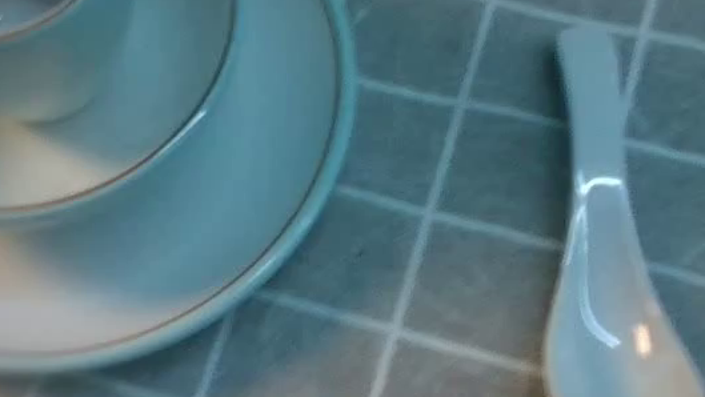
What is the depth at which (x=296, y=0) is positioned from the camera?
0.38m

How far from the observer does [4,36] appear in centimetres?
29.5

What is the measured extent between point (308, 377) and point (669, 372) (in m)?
0.10

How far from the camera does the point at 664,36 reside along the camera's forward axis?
15.44 inches

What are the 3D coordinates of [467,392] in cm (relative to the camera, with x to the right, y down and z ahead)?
(3.2, 5.5, 34.6)

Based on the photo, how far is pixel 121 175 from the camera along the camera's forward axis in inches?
12.72

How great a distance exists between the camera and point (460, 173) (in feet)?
1.23

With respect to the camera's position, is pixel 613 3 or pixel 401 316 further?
pixel 613 3

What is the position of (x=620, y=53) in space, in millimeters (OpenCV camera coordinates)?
(84, -45, 390)

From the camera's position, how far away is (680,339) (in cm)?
35.1

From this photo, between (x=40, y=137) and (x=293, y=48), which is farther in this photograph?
(x=293, y=48)

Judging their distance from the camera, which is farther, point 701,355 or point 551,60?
point 551,60

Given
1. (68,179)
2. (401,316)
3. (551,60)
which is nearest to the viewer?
(68,179)

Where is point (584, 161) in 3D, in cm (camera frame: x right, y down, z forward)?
(6.8, -1.1, 36.6)

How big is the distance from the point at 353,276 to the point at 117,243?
71mm

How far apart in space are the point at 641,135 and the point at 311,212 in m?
0.11

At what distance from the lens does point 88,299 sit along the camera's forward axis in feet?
1.13

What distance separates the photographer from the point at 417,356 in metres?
0.35

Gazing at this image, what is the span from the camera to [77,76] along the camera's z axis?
323 mm

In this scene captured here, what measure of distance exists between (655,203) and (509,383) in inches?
2.82

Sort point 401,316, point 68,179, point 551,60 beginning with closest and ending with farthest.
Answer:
point 68,179, point 401,316, point 551,60

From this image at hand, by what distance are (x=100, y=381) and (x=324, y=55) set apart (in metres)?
0.12

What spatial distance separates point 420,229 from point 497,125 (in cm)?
4.3
